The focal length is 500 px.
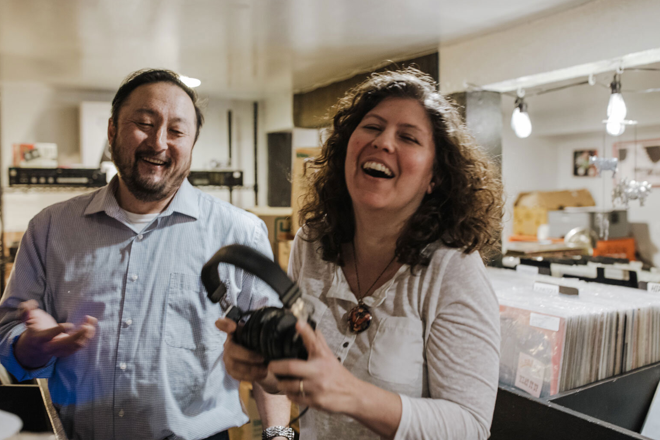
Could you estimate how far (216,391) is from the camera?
4.41 feet

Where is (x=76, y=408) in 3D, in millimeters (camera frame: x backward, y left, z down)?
(-1256, 635, 472)

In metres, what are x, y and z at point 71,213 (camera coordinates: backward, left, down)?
(-1.41, 0.73, -0.02)

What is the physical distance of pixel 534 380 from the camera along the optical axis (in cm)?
191

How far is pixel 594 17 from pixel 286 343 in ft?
8.21

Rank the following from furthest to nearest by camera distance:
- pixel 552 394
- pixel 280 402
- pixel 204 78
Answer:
pixel 204 78, pixel 552 394, pixel 280 402

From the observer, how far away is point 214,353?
135 cm

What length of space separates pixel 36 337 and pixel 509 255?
387cm

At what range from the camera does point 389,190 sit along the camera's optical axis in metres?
1.10

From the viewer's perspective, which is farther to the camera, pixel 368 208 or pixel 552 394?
pixel 552 394

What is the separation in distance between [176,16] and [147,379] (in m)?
2.21

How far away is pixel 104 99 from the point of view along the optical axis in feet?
18.1

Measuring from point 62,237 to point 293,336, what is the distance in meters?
0.93

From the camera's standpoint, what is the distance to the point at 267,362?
776 millimetres

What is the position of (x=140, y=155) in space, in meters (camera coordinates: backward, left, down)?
(-1.36, 0.52, -0.18)

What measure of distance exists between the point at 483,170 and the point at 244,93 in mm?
4724

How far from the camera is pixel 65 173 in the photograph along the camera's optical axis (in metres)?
4.91

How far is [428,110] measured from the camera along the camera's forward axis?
1.17m

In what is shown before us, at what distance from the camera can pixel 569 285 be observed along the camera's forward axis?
7.60ft

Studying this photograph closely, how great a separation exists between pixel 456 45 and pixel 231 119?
354cm

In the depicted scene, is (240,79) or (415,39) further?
(240,79)

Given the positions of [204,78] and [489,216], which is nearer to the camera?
[489,216]

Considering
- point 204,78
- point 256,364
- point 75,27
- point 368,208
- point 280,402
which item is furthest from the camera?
point 204,78
